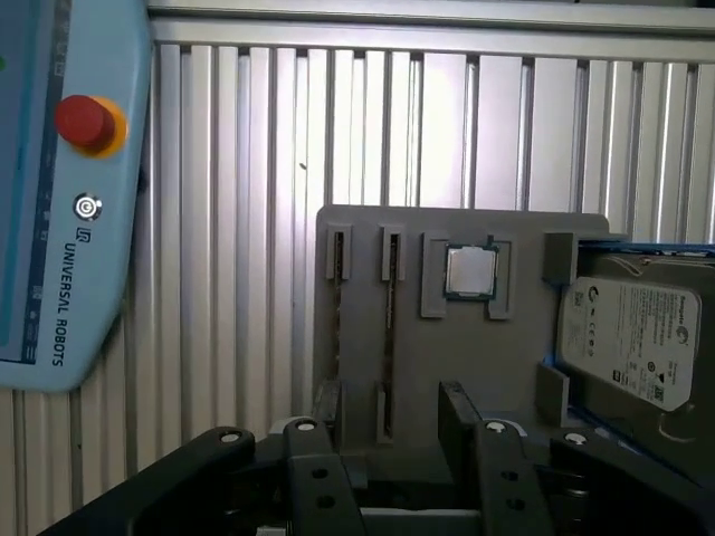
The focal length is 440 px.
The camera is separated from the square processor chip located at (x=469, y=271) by 11.7 inches.
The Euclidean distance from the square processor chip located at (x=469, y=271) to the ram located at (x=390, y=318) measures 2.5 inches.
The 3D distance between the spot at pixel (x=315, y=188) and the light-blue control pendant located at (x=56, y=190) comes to 6.4 inches.
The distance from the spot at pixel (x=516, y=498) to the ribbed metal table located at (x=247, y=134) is 11.2 inches.
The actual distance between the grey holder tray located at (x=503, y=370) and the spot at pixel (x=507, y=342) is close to 0.8 inches.
